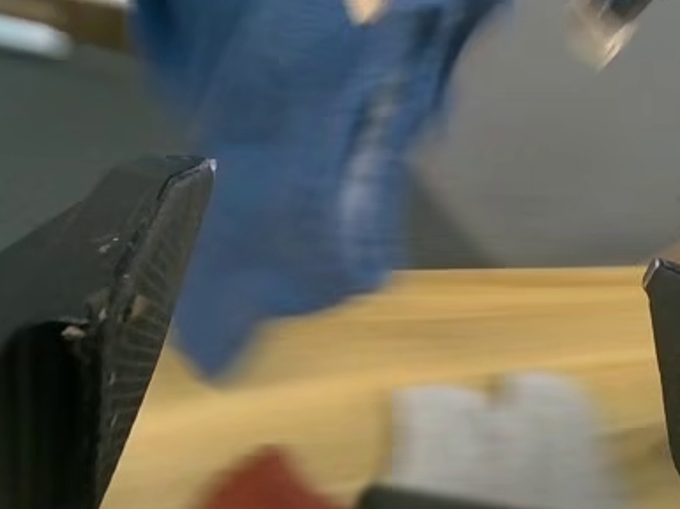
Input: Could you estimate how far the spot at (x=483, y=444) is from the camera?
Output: around 30.5 centimetres
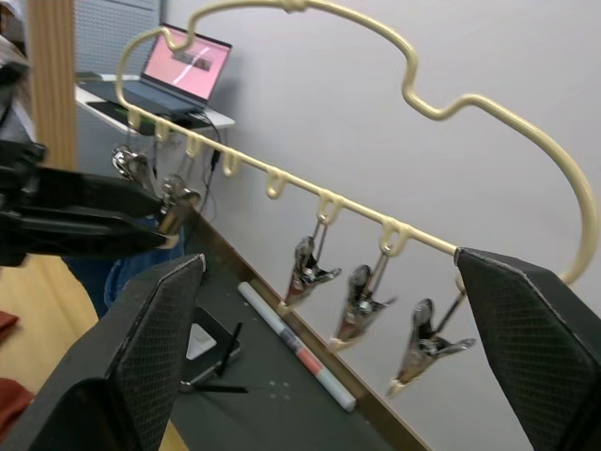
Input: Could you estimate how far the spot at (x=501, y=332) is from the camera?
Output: around 8.1 centimetres
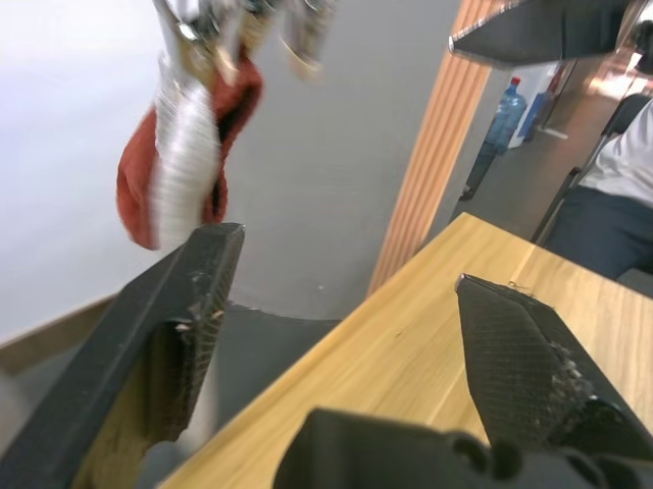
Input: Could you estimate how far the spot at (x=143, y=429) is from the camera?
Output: around 6.4 centimetres
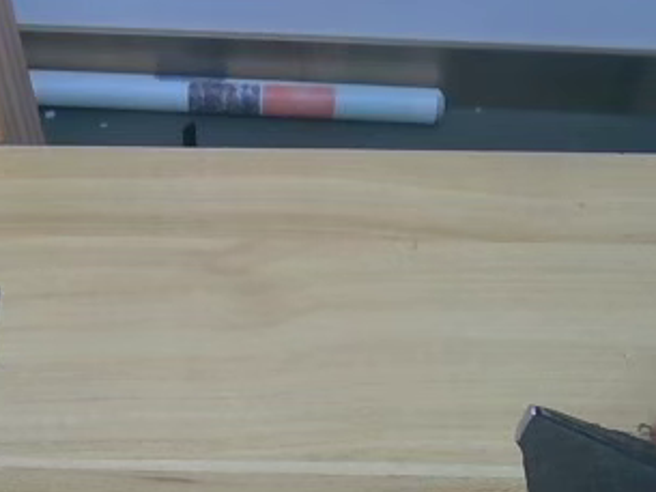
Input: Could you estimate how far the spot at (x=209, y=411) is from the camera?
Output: around 20.2 centimetres
